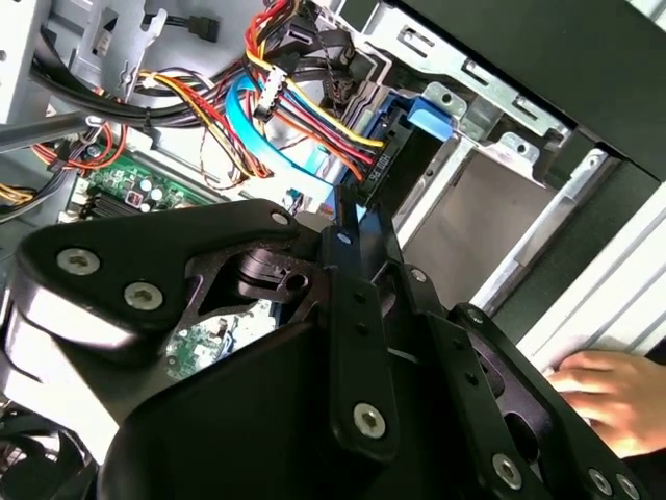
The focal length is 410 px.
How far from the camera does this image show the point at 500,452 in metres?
0.07

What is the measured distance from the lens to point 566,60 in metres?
0.13

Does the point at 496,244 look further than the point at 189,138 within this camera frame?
No

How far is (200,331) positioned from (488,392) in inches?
12.37

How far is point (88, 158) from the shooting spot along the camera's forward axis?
29.7cm

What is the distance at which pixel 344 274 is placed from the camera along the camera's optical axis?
4.07 inches

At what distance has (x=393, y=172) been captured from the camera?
16.7cm

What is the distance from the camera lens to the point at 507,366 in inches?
4.16

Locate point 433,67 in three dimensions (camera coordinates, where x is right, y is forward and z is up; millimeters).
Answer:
(34, 137, 61)

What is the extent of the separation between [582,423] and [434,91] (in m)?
0.11

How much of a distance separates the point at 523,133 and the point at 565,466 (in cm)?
11.9

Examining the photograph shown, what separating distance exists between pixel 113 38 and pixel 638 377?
47.8cm

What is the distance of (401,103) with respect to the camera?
0.16 metres

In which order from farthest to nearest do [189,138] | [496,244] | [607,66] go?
1. [189,138]
2. [496,244]
3. [607,66]

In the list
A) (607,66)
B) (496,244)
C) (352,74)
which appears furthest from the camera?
(352,74)

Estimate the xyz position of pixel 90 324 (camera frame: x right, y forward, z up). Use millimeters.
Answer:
(-38, 64, -12)

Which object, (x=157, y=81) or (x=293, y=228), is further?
(x=157, y=81)

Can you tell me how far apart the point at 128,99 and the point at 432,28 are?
0.608 feet

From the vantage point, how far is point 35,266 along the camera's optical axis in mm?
64

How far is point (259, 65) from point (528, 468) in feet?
0.48

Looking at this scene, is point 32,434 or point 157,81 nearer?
point 157,81

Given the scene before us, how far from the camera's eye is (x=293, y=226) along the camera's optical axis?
11.2 centimetres

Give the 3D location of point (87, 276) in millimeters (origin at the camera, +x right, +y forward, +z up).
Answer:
(-40, 68, -5)
